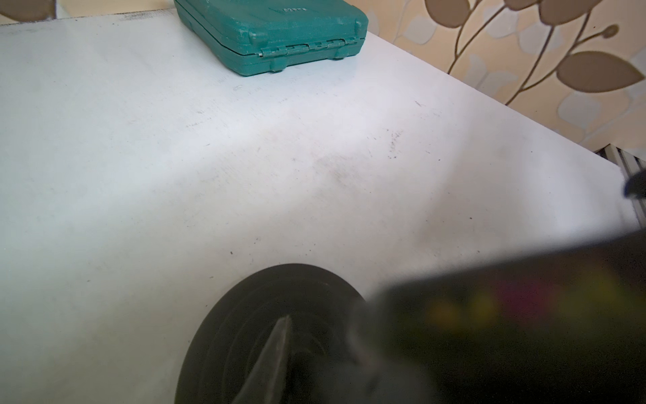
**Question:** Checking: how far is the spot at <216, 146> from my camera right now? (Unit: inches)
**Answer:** 8.4 inches

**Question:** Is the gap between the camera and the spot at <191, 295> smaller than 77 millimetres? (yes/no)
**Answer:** no

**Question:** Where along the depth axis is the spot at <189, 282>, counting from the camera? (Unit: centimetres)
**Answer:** 14.3 centimetres

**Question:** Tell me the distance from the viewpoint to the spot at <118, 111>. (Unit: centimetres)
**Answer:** 21.2 centimetres

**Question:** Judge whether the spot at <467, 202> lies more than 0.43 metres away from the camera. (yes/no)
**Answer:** no

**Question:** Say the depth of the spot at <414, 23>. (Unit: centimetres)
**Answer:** 50.9 centimetres

